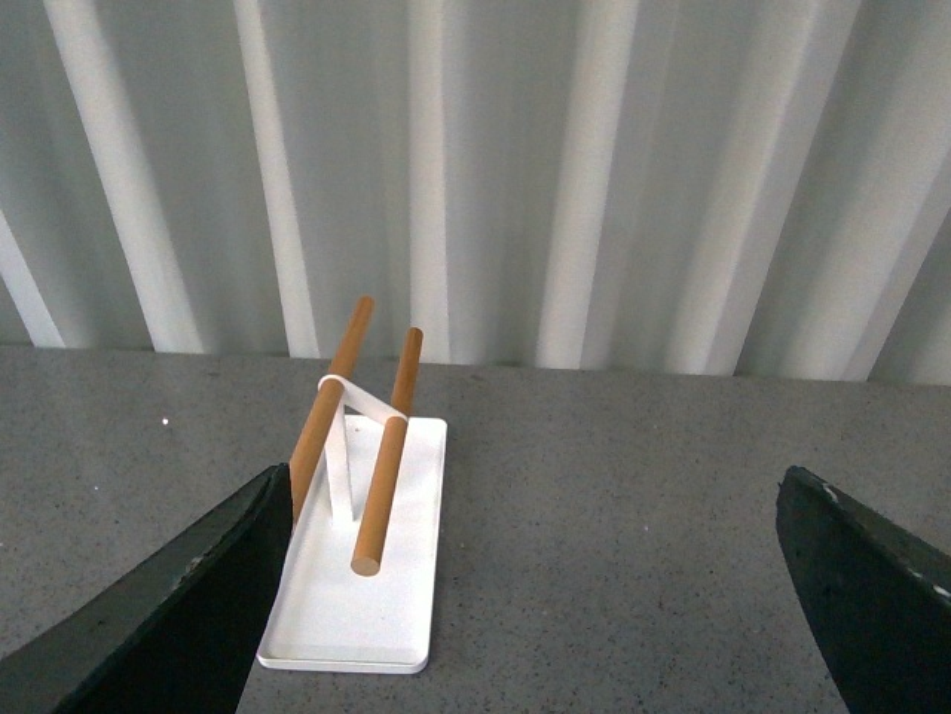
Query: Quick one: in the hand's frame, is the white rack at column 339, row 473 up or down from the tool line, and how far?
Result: Down by 217 millimetres.
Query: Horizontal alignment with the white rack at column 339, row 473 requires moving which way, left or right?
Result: Left.
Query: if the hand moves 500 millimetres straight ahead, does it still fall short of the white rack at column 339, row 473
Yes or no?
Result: No.
